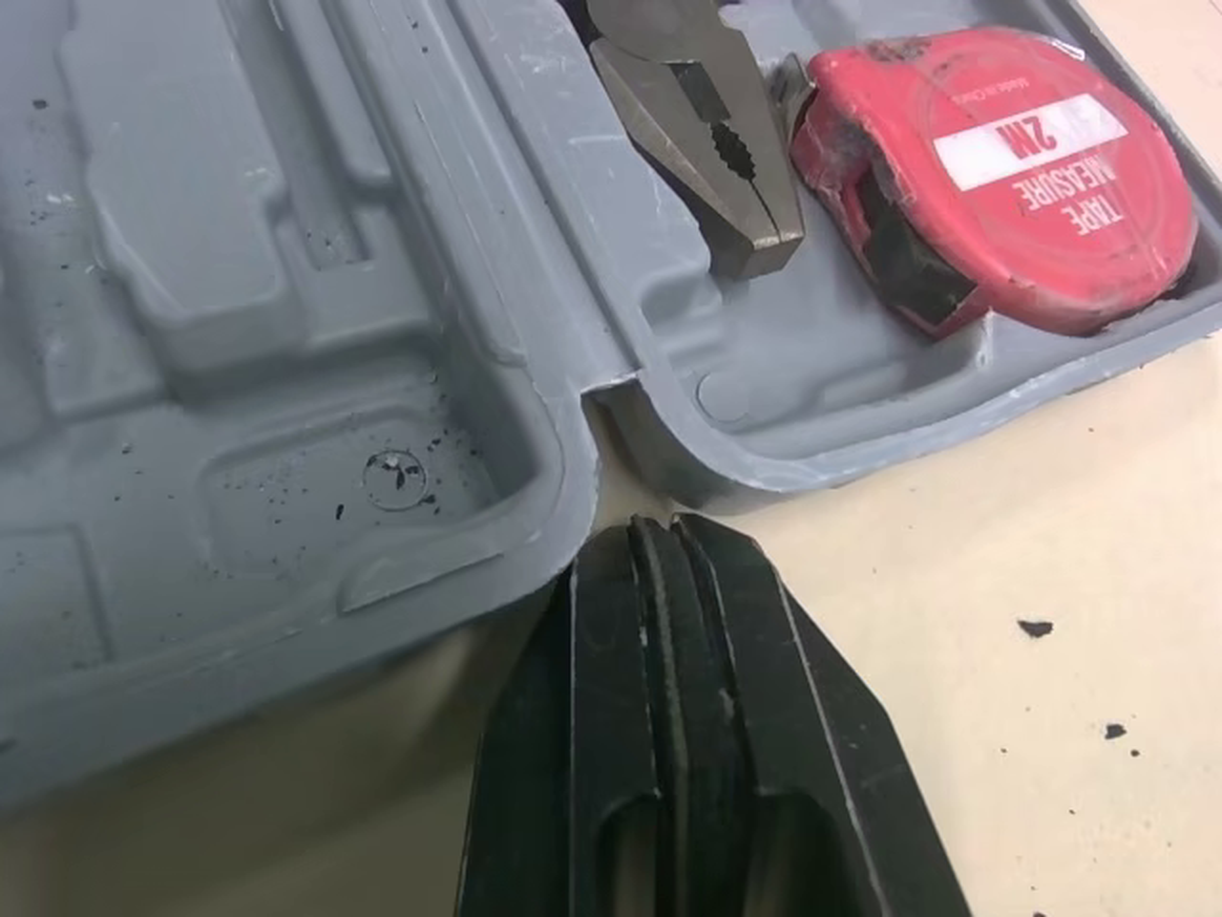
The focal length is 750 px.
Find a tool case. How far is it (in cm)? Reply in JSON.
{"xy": [337, 249], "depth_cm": 9.0}
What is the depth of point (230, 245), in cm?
8.2
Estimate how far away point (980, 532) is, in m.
0.106
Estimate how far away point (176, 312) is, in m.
0.079
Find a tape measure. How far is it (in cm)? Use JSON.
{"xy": [990, 180], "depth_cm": 10.8}
